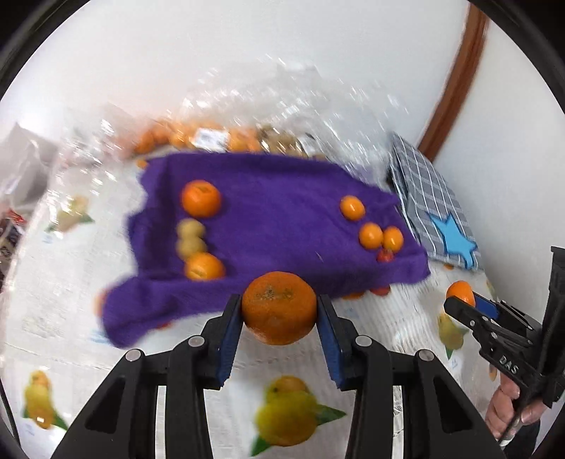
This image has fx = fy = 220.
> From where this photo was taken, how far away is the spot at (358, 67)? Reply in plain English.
35.9 cm.
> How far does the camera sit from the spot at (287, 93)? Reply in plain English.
Estimated at 34.2 cm.
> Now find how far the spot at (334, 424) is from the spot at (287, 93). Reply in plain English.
It's about 49.0 cm.
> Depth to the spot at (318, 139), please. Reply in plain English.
Looks like 34.5 cm.
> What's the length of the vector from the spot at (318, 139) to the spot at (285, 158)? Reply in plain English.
~8.3 cm
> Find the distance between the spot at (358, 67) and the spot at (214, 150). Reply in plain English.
Best guess: 39.7 cm.
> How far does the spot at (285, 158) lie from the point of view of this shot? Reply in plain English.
I'd estimate 31.6 cm.
